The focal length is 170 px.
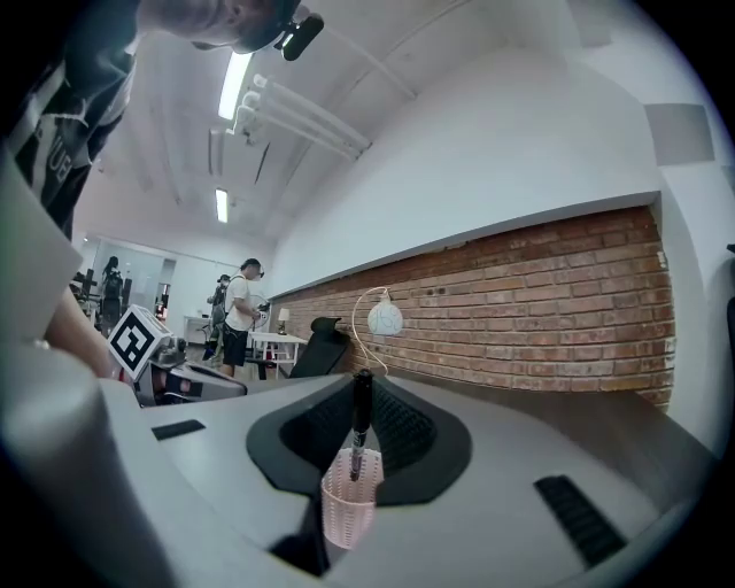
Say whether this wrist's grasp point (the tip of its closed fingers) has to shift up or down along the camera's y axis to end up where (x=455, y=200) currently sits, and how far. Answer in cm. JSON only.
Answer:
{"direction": "up", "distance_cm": 50.1}

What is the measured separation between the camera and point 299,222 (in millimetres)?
2980

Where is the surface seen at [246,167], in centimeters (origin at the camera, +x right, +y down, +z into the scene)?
(-196.7, -198.7, 211.6)

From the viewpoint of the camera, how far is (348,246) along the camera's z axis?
4.778 ft

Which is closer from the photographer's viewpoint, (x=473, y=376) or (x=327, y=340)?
(x=473, y=376)

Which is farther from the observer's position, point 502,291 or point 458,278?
point 458,278

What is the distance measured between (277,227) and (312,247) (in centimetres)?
266.6

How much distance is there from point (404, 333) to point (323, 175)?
259.3cm

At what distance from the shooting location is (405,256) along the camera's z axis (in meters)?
1.04

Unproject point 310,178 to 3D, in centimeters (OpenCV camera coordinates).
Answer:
(-91.3, -177.1, 241.5)

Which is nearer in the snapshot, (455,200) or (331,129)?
(455,200)

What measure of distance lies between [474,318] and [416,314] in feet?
1.09

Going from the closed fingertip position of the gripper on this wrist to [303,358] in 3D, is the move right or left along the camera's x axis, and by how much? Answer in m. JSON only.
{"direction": "left", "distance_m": 0.553}

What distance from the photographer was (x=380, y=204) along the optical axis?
1.22 m

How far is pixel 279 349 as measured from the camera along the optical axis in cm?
186.1

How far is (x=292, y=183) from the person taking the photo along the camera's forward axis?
2.52m

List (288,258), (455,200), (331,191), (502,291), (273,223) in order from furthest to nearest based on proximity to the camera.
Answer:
(273,223) → (288,258) → (331,191) → (455,200) → (502,291)

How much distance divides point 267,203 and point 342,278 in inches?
112.07

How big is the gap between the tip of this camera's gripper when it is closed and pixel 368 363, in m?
1.19

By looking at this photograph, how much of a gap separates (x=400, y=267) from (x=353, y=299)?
539mm

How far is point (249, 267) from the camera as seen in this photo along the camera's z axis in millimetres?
1848

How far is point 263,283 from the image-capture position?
423.3 cm

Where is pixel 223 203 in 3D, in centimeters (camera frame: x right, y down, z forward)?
(-289.2, -172.3, 266.7)

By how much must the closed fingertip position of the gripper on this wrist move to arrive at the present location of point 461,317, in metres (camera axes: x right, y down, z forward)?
(0.458, 0.081, 0.675)

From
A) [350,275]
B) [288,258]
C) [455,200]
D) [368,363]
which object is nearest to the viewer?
[455,200]

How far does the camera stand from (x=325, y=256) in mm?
1773

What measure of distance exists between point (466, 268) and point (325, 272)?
4.187 feet
